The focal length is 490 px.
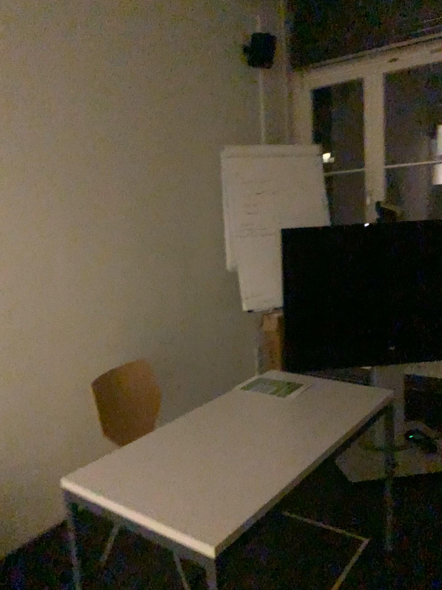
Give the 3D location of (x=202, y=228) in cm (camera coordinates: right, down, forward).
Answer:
(-12, -41, 339)

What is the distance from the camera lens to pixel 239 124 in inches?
146

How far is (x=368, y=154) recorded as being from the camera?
4.03m

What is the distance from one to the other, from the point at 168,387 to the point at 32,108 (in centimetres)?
180

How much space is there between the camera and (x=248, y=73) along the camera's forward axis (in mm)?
3758

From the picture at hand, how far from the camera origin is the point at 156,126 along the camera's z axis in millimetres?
2963

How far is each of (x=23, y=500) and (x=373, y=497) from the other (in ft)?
5.64

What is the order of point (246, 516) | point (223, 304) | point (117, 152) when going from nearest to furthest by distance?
point (246, 516) < point (117, 152) < point (223, 304)

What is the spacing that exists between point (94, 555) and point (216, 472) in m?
1.15

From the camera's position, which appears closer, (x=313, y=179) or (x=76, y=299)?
(x=76, y=299)

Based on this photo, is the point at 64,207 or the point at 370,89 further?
the point at 370,89

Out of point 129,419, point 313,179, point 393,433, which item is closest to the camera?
point 129,419

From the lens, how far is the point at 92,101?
256 centimetres

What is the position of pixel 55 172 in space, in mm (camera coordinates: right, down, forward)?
(-799, -560, 2391)

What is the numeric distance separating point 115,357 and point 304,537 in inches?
52.2

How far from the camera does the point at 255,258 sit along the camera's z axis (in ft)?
10.3

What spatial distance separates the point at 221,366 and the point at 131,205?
1.40 metres

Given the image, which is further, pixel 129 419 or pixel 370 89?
pixel 370 89

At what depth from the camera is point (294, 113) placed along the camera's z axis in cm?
427

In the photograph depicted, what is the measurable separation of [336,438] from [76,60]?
2142 mm

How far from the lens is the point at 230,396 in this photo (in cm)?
210

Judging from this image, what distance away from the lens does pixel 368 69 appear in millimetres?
3934

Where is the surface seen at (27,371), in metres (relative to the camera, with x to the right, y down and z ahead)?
(-0.90, 0.39, 2.32)
